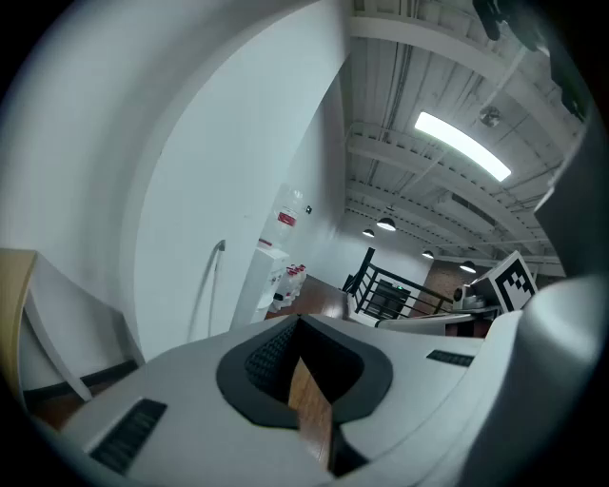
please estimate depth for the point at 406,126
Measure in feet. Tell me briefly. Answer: 5 feet.
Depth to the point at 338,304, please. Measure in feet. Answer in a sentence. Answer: It's about 9 feet away.
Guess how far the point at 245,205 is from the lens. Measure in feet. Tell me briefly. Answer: Approximately 2 feet.
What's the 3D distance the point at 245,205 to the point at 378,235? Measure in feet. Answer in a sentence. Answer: That's roughly 19 feet.
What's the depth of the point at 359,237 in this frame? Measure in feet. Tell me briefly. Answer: 18 feet.
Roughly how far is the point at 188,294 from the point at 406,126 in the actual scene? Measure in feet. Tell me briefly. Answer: Straight line: 10 feet.
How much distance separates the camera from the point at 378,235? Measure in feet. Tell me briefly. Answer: About 17 feet.
